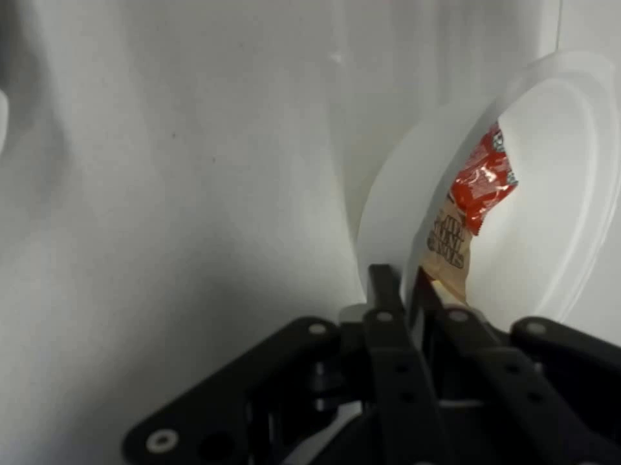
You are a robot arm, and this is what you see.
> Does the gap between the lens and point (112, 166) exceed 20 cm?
No.
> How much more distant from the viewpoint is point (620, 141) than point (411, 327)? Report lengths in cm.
Roughly 6.5 cm.
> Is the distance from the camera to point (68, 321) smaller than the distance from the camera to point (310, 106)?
Yes.
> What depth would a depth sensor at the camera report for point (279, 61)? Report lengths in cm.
Roughly 16.8 cm.
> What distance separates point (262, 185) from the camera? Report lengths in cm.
Roughly 17.8 cm.
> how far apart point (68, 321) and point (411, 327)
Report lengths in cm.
Roughly 10.3 cm.
